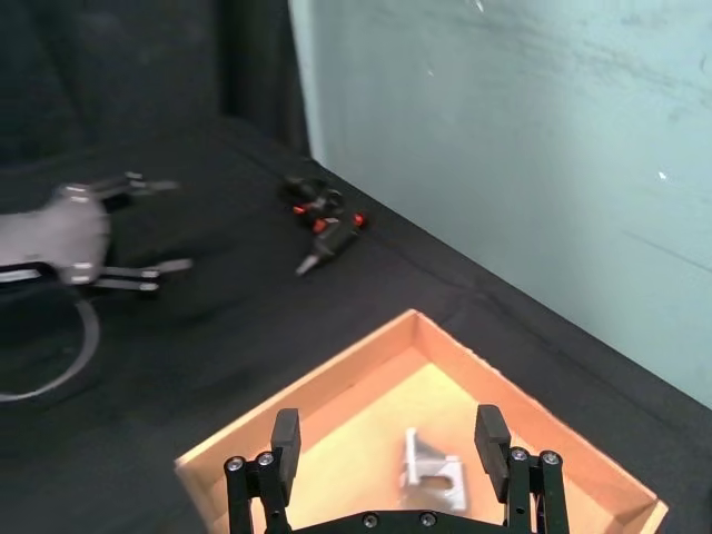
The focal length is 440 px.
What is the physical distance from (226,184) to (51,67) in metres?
0.343

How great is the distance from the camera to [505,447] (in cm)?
14.2

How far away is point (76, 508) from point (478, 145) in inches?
27.36

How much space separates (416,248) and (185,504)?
0.318m

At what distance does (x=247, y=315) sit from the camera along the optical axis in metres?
0.403

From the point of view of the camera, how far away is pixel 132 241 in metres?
0.482

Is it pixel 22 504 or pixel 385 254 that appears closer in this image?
pixel 22 504

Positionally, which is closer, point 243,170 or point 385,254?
point 385,254

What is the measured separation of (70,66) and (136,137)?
13.7 cm

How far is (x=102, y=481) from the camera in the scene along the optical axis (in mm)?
286

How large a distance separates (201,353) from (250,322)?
0.164 feet

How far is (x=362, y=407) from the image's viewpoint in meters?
0.330

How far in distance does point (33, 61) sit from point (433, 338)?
695 mm

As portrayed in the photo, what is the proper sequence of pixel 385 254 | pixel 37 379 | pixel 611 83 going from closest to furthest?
pixel 37 379, pixel 385 254, pixel 611 83

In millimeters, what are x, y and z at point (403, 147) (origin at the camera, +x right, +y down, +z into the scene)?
(97, -243, 883)

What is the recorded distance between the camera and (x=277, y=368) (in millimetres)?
358

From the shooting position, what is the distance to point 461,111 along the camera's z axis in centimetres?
73.2

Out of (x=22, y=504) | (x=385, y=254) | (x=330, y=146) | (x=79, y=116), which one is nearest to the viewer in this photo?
(x=22, y=504)

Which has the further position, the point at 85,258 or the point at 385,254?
the point at 385,254

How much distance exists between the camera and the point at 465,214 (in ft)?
2.699

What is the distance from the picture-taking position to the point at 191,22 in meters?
0.733

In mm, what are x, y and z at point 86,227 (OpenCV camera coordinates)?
(-188, -28, 304)

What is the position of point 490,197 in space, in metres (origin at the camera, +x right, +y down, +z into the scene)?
(0.234, -0.122, 0.759)
